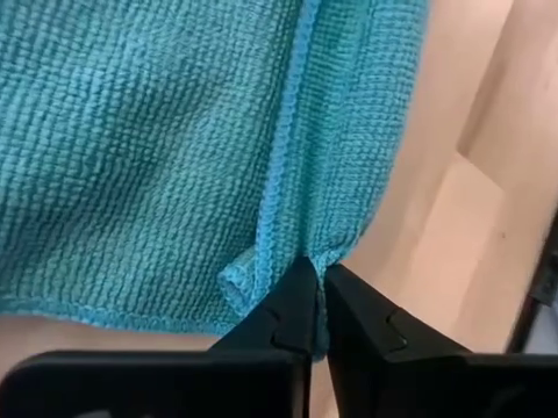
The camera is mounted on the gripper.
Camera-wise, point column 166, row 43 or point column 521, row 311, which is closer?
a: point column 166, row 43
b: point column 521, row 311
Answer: a: point column 166, row 43
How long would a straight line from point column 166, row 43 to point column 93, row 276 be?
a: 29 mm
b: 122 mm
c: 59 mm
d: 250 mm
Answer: c: 59 mm
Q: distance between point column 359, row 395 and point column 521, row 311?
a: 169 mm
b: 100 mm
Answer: a: 169 mm
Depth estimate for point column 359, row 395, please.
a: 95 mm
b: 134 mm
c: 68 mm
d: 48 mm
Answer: c: 68 mm
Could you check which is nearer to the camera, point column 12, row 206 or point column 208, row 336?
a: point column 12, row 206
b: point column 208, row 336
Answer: a: point column 12, row 206
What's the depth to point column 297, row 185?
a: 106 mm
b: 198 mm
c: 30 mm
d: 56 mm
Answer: a: 106 mm
